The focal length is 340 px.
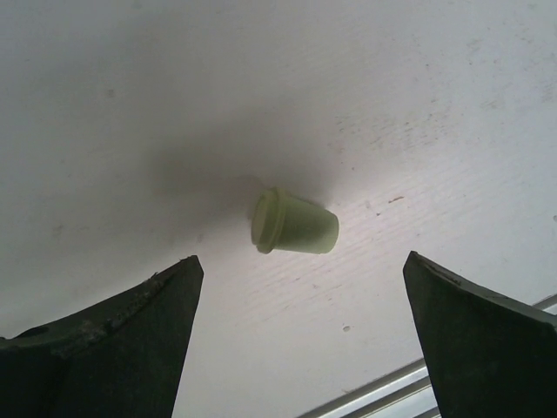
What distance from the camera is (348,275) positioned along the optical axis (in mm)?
215

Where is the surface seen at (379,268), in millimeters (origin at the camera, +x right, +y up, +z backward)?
(63, -37, -215)

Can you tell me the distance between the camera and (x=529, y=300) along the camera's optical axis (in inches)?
9.10

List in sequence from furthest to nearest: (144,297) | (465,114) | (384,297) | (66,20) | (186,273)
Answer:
(384,297), (465,114), (66,20), (186,273), (144,297)

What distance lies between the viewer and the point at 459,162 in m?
0.20

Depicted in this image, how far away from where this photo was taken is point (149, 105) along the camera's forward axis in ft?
0.59

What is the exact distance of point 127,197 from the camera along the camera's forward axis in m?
0.19

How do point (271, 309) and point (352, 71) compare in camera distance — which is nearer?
point (352, 71)

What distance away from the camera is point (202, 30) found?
0.17 metres

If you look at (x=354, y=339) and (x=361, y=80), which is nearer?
(x=361, y=80)

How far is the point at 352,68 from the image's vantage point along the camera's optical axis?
7.18 inches

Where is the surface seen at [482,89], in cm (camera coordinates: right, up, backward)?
(11.5, 6.8, -19.1)

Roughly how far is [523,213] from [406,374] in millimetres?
134

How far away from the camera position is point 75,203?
18.9cm

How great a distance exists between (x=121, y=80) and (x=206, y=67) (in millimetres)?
44

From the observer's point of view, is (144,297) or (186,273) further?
(186,273)

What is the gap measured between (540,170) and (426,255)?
86 mm

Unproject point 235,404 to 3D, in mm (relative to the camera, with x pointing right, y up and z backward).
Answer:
(-31, -135, -235)

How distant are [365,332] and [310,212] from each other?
10.0cm

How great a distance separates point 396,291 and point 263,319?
3.47 inches

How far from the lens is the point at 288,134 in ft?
0.62

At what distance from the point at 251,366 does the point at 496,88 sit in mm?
227

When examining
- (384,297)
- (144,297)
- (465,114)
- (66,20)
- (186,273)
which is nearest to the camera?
(144,297)
